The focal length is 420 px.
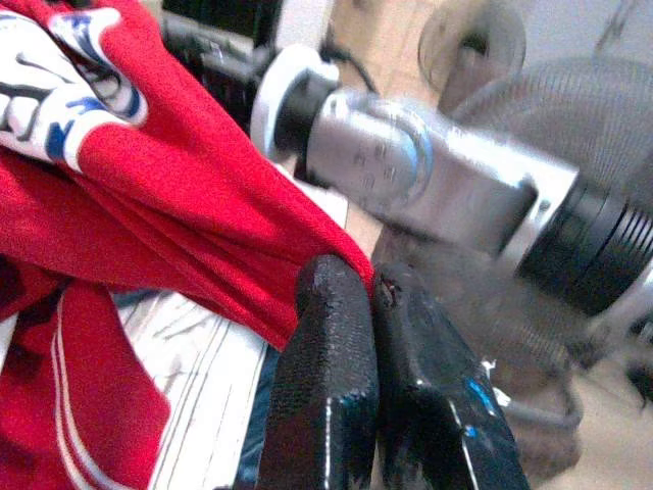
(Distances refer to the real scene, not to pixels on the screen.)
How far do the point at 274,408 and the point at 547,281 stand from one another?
0.566 ft

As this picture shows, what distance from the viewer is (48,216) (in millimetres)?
134

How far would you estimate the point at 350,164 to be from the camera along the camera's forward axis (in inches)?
8.04

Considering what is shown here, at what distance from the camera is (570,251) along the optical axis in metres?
0.182

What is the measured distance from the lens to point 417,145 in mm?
190

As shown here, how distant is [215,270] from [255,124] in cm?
11.7

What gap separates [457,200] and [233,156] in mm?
126

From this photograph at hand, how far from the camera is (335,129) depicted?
0.652 ft

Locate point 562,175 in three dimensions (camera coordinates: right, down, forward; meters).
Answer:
(0.107, -0.032, 0.186)

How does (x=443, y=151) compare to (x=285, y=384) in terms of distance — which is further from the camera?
(x=443, y=151)

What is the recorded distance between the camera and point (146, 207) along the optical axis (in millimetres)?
112

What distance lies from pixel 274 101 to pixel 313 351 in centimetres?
16.4

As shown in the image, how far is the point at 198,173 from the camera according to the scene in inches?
4.25

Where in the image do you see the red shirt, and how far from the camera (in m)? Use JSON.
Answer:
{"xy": [154, 204], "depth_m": 0.107}

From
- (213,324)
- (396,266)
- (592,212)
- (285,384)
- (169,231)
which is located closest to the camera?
(285,384)

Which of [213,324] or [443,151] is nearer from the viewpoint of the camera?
[443,151]

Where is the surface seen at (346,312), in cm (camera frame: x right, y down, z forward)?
(0.3, 1.1, 6.8)

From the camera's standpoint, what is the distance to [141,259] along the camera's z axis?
0.437 ft
